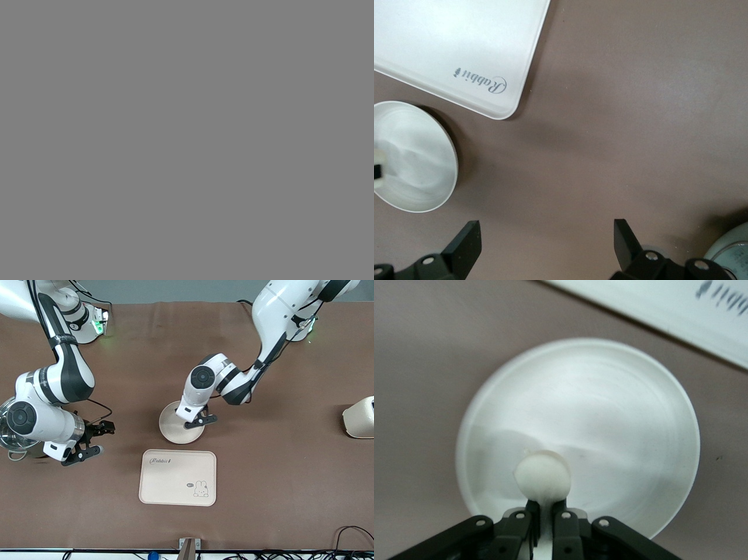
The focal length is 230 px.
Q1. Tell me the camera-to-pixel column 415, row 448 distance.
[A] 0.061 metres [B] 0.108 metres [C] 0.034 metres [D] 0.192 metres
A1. D

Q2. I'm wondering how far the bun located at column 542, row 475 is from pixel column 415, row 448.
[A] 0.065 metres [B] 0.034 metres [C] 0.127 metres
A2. C

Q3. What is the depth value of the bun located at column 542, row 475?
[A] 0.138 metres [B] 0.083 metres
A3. A

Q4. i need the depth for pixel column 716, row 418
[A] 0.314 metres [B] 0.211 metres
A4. B

